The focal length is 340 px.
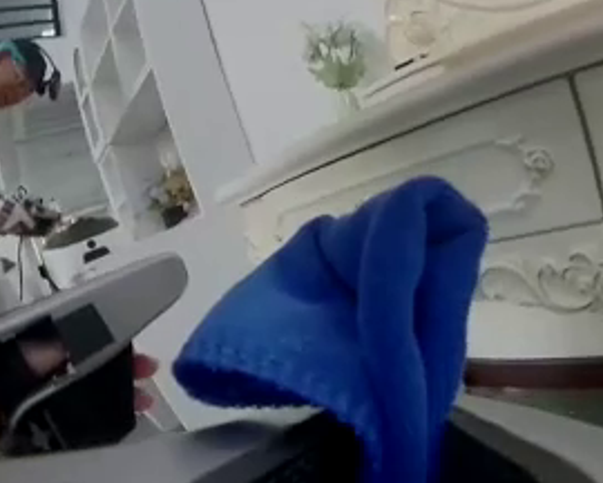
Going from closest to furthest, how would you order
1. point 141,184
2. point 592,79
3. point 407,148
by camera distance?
1. point 592,79
2. point 407,148
3. point 141,184

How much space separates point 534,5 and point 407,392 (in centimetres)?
66.4

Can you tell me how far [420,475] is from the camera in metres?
0.07

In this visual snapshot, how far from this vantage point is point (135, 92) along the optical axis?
1.15m

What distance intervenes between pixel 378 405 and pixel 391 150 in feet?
0.85

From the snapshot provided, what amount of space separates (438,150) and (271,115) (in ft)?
2.81

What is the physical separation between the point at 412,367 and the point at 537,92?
0.24 m

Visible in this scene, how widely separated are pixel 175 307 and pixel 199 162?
17.64 inches

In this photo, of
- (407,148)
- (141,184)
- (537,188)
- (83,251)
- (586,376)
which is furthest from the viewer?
(83,251)

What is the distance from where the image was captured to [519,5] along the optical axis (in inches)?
16.82

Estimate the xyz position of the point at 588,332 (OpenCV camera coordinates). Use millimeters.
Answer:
(263, 91, 236)

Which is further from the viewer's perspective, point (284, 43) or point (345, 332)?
point (284, 43)

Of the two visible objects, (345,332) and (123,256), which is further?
(123,256)

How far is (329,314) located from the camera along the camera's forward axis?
0.10m

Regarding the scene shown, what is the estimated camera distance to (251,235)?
1.761ft

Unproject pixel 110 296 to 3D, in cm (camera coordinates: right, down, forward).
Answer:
(-8.3, 2.3, 14.3)

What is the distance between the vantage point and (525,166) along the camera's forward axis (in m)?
0.23

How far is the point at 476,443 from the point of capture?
2.63 inches

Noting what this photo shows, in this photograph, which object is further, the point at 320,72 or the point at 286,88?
the point at 286,88

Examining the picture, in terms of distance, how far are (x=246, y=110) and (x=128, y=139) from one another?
2.506 ft

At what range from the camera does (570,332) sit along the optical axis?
0.25 metres

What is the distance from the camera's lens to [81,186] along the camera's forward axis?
3518 mm

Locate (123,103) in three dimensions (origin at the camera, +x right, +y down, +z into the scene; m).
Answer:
(-0.713, -0.517, 1.252)
